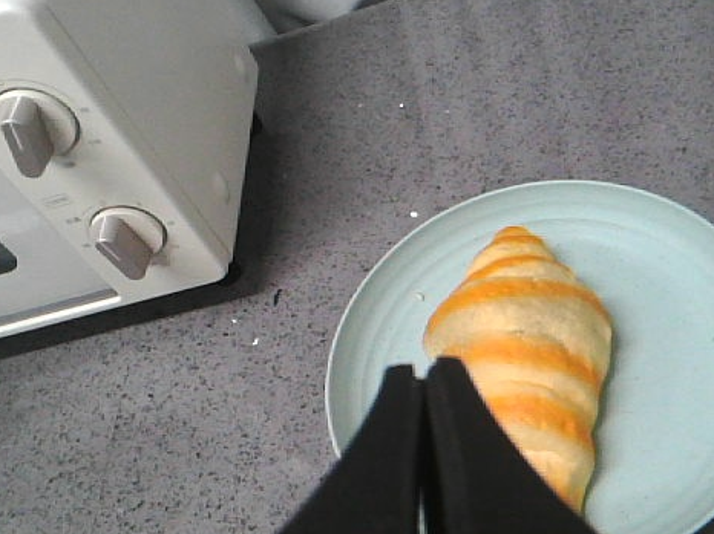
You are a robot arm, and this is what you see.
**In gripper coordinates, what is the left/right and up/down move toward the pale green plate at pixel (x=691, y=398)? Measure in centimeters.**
11 to the right, 11 down

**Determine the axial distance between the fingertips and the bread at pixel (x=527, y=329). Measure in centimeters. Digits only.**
18

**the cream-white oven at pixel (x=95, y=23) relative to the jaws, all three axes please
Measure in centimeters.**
15 to the left, 3 up, 26 forward

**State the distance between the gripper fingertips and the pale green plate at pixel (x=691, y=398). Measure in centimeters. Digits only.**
23

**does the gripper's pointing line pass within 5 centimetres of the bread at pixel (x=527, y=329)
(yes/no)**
no

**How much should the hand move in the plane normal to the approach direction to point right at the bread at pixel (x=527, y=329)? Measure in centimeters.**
4 to the right, 9 down

